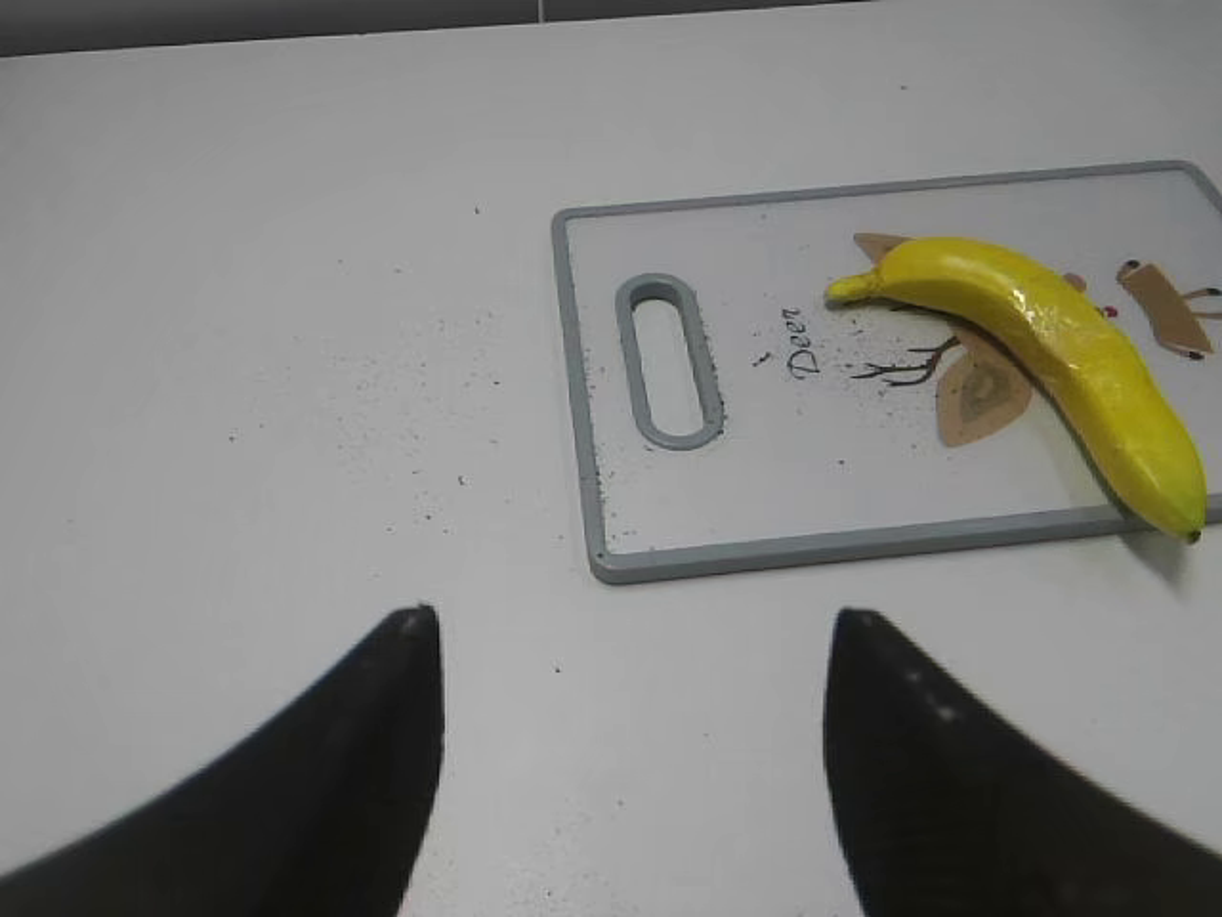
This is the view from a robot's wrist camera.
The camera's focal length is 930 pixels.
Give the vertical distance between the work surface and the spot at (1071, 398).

2 cm

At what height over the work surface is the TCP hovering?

21 cm

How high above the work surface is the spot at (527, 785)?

0 cm

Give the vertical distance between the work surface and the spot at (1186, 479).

4 cm

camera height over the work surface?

33 cm

